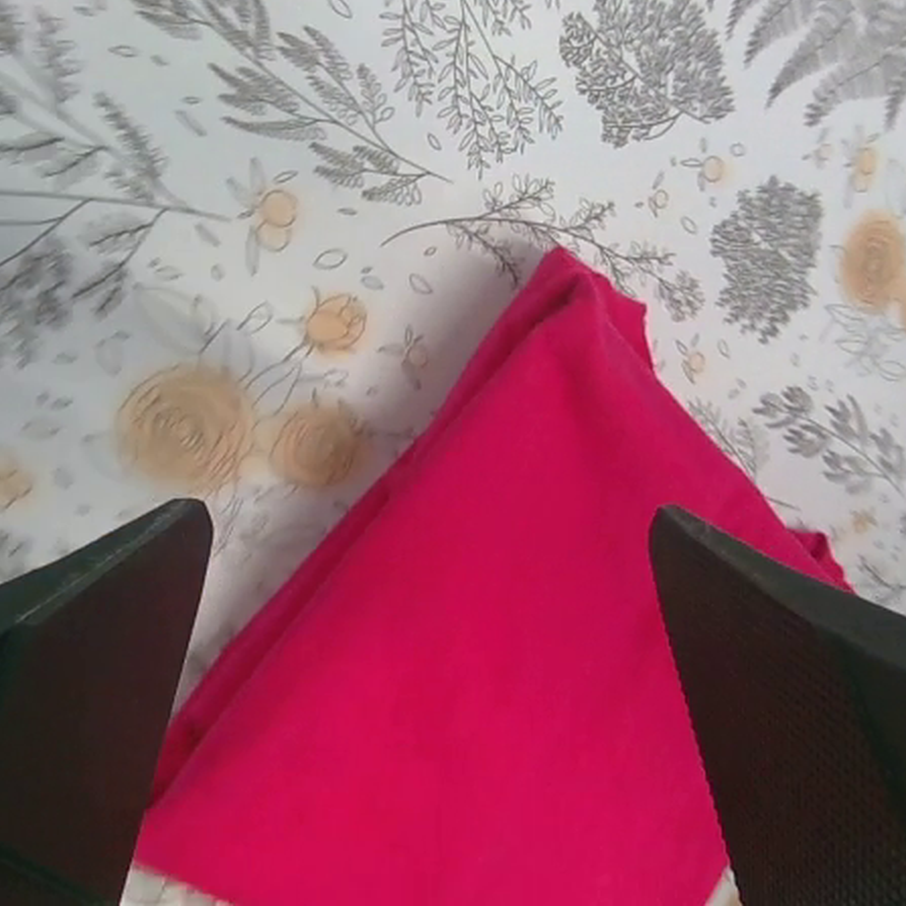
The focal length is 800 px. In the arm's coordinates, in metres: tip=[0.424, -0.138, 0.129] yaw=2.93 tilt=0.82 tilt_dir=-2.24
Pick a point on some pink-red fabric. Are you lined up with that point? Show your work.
Pink-red fabric: at (442, 722)
Going straight down, the gripper lands at: (274, 430)
Offset right in the image ~ 0.044 m
Offset up in the image ~ -0.093 m
Image right, in the arm's axes = (cos(yaw), sin(yaw)) = (cos(2.93), sin(2.93)) = (-0.978, 0.210)
Image up, in the arm's axes = (-sin(yaw), cos(yaw)) = (-0.210, -0.978)
Move = offset right * image right + offset up * image up = 0.044 * (-0.978, 0.210) + (-0.093) * (-0.210, -0.978) = (-0.024, 0.100) m
New position = tip + move = (0.424, -0.138) + (-0.024, 0.100) = (0.400, -0.038) m
Length of the move = sqrt((-0.024)**2 + 0.100**2) = 0.103 m
Lined up (within 0.02 m)? 0.103 >= 0.02, so no
